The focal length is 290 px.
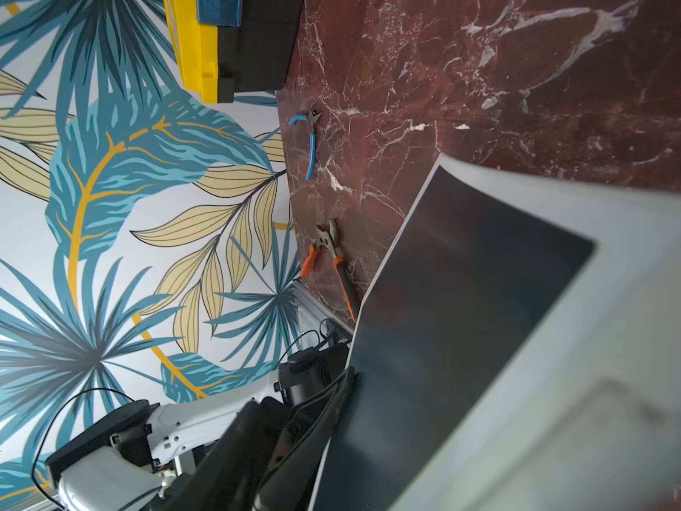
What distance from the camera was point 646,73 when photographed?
157 millimetres

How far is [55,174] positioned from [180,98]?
0.859 ft

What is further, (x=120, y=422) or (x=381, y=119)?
(x=120, y=422)

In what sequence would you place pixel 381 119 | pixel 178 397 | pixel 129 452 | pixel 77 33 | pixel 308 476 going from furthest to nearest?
pixel 178 397, pixel 77 33, pixel 129 452, pixel 381 119, pixel 308 476

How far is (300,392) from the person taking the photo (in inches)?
17.43

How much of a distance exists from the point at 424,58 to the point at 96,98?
597mm

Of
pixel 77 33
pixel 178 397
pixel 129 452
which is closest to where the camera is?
pixel 129 452

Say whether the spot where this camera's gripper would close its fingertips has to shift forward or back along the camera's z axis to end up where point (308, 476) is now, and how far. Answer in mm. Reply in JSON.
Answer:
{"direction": "back", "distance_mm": 31}

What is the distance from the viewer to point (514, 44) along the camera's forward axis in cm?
20.6

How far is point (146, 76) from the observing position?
548 millimetres

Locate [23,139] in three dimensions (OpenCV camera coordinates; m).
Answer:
(-0.554, -0.188, 0.481)

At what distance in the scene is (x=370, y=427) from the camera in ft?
0.473

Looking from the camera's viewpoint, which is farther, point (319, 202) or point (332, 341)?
point (332, 341)

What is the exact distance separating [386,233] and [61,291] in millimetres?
634

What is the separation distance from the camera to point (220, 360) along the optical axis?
2.424 ft

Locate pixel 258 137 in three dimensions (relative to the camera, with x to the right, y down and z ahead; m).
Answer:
(-0.196, -0.261, 0.672)

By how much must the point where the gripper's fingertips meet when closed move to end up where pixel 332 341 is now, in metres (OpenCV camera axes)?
(-0.016, 0.113, 0.492)

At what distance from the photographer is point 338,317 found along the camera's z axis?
57.9cm

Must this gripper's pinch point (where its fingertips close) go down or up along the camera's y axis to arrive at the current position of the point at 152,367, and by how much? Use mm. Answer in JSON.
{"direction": "down", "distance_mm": 193}

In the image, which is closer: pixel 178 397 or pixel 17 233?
pixel 17 233

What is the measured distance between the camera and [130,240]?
0.587 m

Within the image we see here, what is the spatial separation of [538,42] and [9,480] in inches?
41.38

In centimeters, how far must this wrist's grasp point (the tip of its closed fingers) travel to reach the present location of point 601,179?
20.9

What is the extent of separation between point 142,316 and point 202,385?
22.8 cm

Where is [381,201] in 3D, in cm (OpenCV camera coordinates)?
(5.3, -6.7, 37.8)

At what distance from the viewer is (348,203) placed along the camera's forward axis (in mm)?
451

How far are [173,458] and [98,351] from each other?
13.35 inches
